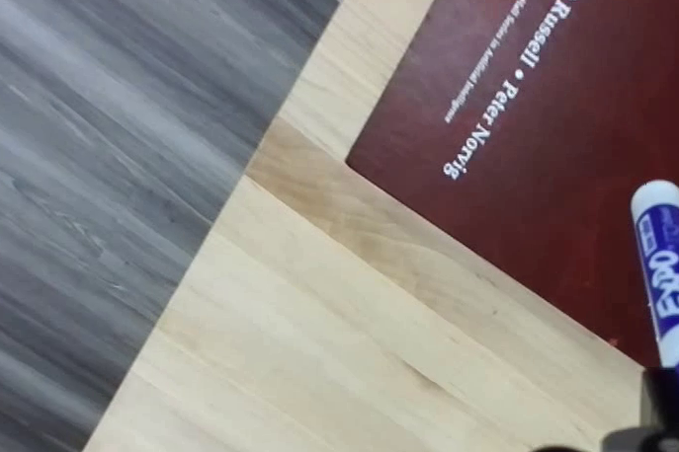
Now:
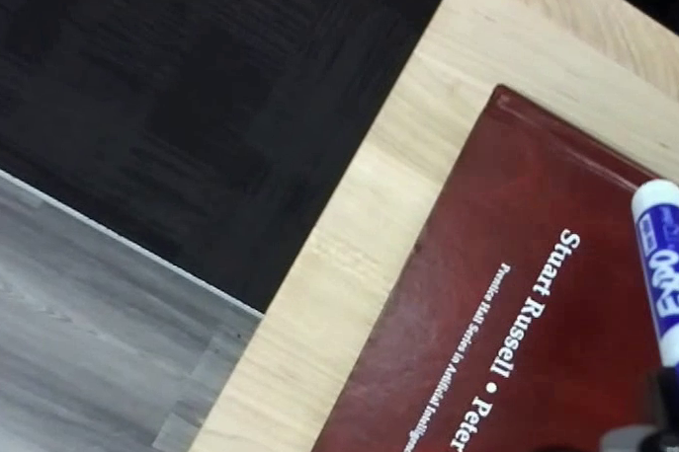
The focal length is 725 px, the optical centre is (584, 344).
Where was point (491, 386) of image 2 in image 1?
[519, 73]
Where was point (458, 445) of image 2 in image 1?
[488, 118]
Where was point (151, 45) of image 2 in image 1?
out of view
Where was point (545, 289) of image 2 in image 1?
out of view
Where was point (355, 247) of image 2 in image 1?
out of view
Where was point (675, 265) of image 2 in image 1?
moved
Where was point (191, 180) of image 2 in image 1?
out of view
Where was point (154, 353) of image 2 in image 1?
[270, 42]
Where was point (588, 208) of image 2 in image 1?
out of view
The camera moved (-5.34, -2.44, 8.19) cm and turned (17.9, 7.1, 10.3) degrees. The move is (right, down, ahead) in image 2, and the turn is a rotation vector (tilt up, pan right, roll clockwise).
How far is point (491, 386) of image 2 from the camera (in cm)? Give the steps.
Same point in image 1: (519, 73)
Lens distortion: small
Corrected for the turn = (519, 73) rotated by (-17.9, -7.1, -10.3) degrees = (407, 330)
Disparity in x = 407 - 491 = -84 px
Pixels from centre = 407 - 584 = -177 px
Depth = (focal length * move right - pixels from centre * move ahead) / disparity = (725 * (-5.34) - (-177) * 8.19) / (-84) = (-3871.5 - (-1449.63)) / (-84) = -2421.87 / (-84) = 28.8 cm
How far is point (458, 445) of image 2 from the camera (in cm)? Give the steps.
Same point in image 1: (488, 118)
Lens distortion: small
Corrected for the turn = (488, 118) rotated by (-17.9, -7.1, -10.3) degrees = (382, 376)
Disparity in x = 382 - 458 = -76 px
Pixels from centre = 382 - 584 = -202 px
Depth = (focal length * move right - pixels from centre * move ahead) / disparity = (725 * (-5.34) - (-202) * 8.19) / (-76) = (-3871.5 - (-1654.38)) / (-76) = -2217.12 / (-76) = 29.2 cm
